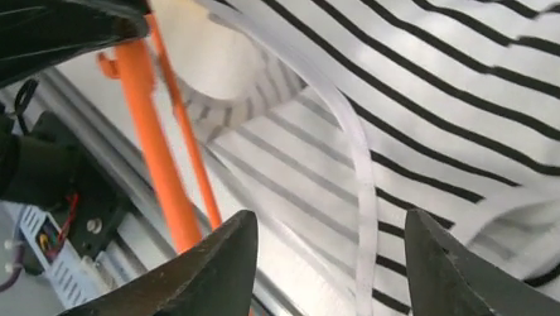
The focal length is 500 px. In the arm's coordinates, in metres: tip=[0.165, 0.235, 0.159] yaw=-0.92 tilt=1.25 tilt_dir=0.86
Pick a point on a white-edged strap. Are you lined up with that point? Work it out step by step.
White-edged strap: at (362, 223)
Where the gripper would land if it went straight down: (457, 256)
Gap right in the image ~ -0.052 m
Gap up in the image ~ 0.021 m
Image right, in the arm's axes = (cos(yaw), sin(yaw)) = (cos(-0.92), sin(-0.92)) = (0.606, -0.796)
Image up, in the arm's axes = (-sin(yaw), cos(yaw)) = (0.796, 0.606)
Move = gap right * image right + gap up * image up = -0.052 * (0.606, -0.796) + 0.021 * (0.796, 0.606) = (-0.015, 0.054) m
Goal = tip + move = (0.165, 0.235) + (-0.015, 0.054) = (0.150, 0.289) m
Length of the move = sqrt((-0.015)**2 + 0.054**2) = 0.056 m
Lined up (within 0.02 m)? 0.056 >= 0.02, so no
